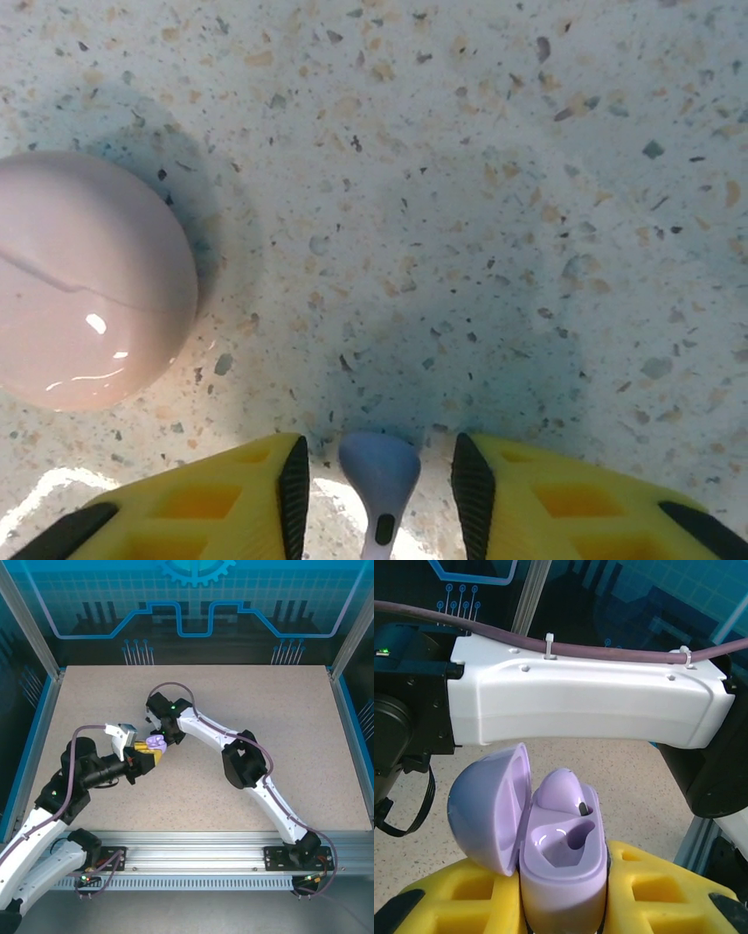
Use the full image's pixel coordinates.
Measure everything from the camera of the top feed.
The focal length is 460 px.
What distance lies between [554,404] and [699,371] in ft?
0.086

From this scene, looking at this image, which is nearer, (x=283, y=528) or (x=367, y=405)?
(x=283, y=528)

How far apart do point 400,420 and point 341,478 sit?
0.019 metres

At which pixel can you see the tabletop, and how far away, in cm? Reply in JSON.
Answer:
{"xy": [526, 175], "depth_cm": 8.2}

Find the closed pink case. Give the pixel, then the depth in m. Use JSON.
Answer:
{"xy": [82, 281], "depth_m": 0.078}

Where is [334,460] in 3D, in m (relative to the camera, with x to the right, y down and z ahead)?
(-0.009, 0.038, 0.097)

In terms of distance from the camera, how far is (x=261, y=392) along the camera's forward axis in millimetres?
98

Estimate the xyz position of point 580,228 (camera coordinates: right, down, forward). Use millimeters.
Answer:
(37, -10, 82)

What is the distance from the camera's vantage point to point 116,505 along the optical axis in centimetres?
6.2

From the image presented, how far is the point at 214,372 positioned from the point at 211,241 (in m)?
0.029

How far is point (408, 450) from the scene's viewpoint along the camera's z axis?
8.9cm

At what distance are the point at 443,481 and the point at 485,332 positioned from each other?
0.107ft

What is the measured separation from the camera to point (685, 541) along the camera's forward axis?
5.3 centimetres

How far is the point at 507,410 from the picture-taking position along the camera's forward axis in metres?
0.089

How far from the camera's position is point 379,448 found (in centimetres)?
8.6

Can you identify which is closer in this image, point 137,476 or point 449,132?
point 449,132

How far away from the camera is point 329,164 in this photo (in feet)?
0.287

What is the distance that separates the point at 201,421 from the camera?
3.99 inches

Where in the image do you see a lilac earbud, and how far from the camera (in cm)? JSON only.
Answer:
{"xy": [380, 473], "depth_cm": 8.5}

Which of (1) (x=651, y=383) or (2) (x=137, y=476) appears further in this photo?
(2) (x=137, y=476)
